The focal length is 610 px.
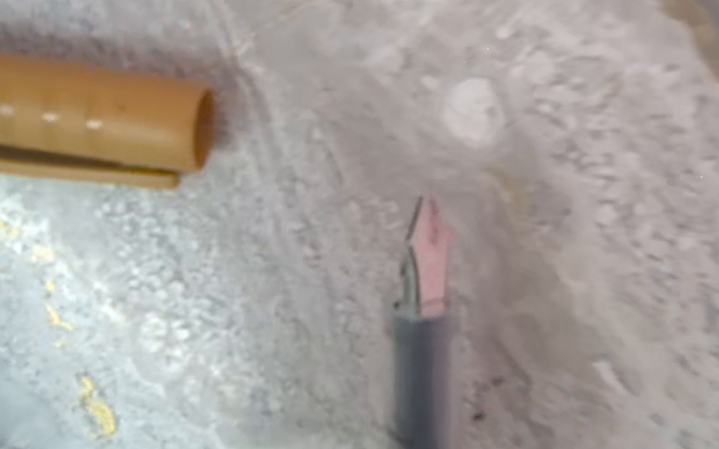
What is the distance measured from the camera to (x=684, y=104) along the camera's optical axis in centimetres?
10.0

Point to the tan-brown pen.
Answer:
(422,409)

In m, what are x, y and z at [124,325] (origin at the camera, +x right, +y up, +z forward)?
(-0.040, -0.016, 0.112)

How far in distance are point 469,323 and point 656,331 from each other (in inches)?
1.38

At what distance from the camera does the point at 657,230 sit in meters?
0.10

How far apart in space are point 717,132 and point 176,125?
0.295ft

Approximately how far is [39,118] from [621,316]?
0.329 ft

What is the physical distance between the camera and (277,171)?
0.10 meters

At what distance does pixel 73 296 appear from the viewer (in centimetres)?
11.1

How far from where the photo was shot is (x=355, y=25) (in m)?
0.10

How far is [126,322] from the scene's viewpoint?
11.2 centimetres

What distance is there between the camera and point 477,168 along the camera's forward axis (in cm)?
10.4

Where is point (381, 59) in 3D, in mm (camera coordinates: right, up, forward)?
(4, 26, 100)

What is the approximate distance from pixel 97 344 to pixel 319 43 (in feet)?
0.20

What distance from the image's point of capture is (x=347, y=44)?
100 millimetres
